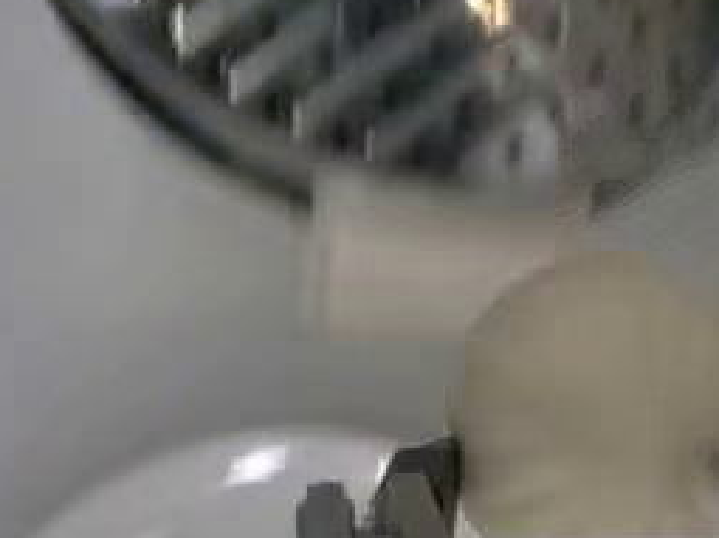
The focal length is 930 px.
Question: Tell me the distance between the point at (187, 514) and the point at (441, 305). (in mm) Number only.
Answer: 217

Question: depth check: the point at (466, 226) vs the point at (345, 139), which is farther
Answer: point at (345, 139)

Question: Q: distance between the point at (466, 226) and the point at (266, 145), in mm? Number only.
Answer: 66

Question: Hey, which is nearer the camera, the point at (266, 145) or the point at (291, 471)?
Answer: point at (266, 145)

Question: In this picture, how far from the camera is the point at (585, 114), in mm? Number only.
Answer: 344

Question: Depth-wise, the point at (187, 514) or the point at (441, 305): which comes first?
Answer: point at (441, 305)

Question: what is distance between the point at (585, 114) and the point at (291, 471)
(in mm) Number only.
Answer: 217

